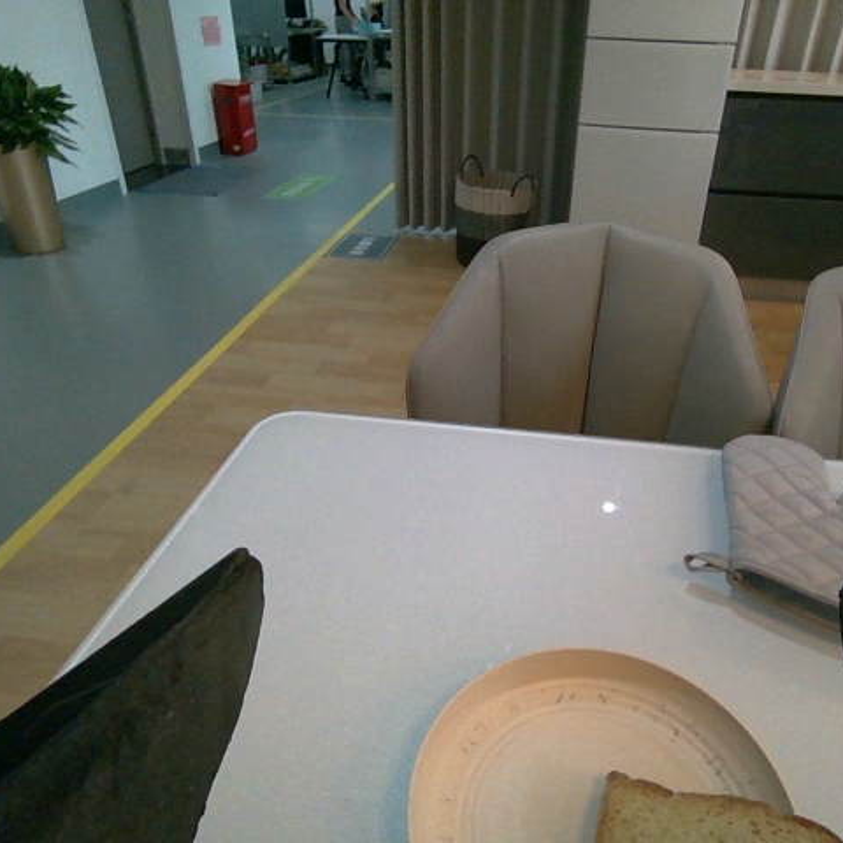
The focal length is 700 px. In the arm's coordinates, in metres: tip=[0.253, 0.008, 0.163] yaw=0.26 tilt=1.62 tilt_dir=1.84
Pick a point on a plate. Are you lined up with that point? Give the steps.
Plate: at (538, 747)
Spot straight below the gripper: below the image
Gap right in the image ~ 0.037 m
Gap up in the image ~ 0.234 m
Image right, in the arm's axes = (cos(yaw), sin(yaw)) = (cos(0.26), sin(0.26)) = (0.966, 0.257)
Image up, in the arm's axes = (-sin(yaw), cos(yaw)) = (-0.257, 0.966)
Move = gap right * image right + gap up * image up = 0.037 * (0.966, 0.257) + 0.234 * (-0.257, 0.966) = (-0.024, 0.236) m
Target = tip + move = (0.253, 0.008) + (-0.024, 0.236) = (0.229, 0.244) m
Length of the move = sqrt((-0.024)**2 + 0.236**2) = 0.237 m
Lined up (within 0.02 m)? 0.237 >= 0.02, so no
